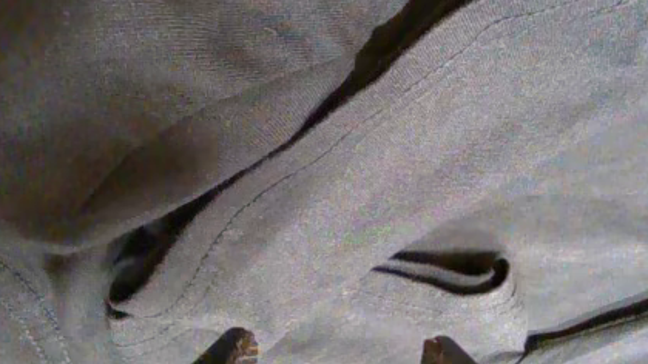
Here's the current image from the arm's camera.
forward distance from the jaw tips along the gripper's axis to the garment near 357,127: 6.7cm
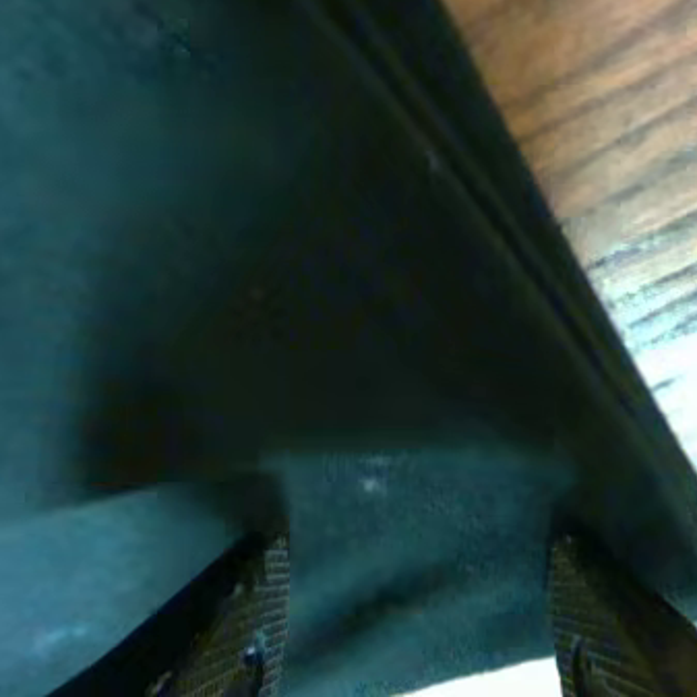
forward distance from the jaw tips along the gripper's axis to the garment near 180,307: 0.6cm
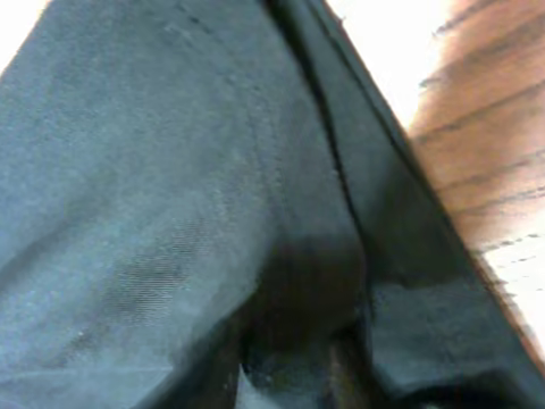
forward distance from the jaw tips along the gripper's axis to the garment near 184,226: 2.1cm
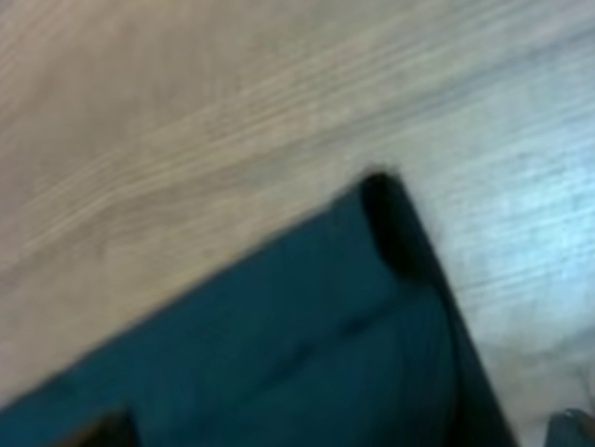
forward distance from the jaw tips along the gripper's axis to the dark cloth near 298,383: 9.6cm
